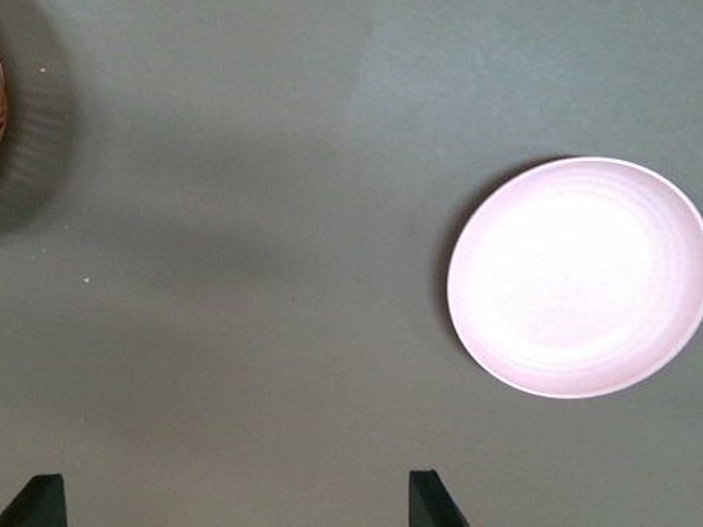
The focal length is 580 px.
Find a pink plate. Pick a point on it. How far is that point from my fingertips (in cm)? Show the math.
Where the fingertips would meet: pixel (237, 482), depth: about 16.4 cm
Pink plate: pixel (581, 279), depth: about 46.1 cm
Ahead = object depth - fingertip depth = 46.1 - 16.4 = 29.7 cm
Right of the fingertips: about 25.4 cm
Down from the fingertips: about -5.3 cm
Distance = sqrt(ahead^2 + right^2 + down^2) = sqrt(29.7^2 + 25.4^2 + (-5.3)^2) = 39.4 cm
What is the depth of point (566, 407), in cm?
49.7
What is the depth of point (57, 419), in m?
0.57
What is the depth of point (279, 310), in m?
0.51
